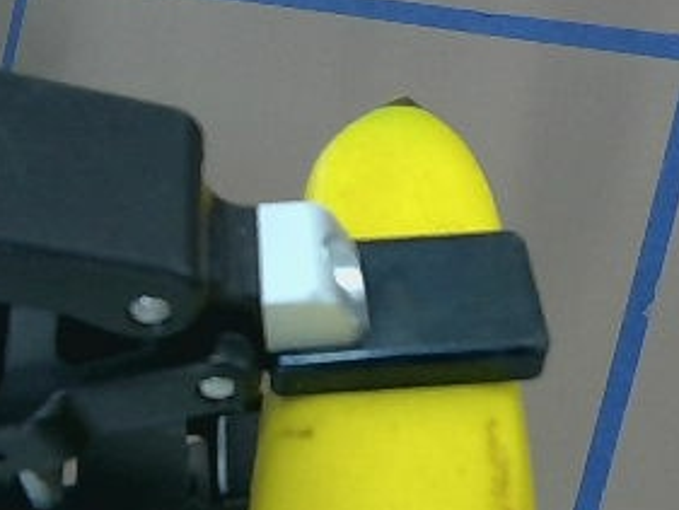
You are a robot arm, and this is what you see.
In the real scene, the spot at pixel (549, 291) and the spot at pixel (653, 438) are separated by 3 inches, point to point.
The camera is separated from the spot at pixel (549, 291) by 18 inches.
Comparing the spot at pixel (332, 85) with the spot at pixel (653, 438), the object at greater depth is the spot at pixel (332, 85).
